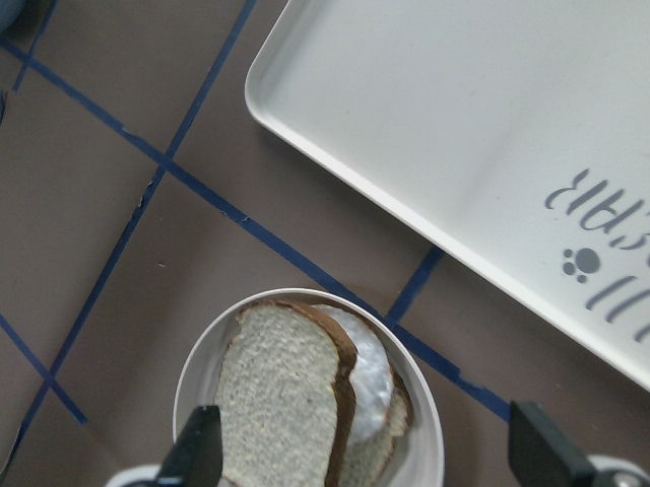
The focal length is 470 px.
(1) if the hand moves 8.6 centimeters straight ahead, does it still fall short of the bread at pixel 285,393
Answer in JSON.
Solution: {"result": true}
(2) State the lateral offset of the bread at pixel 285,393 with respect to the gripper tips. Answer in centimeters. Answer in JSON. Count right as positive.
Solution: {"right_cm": -3.8}
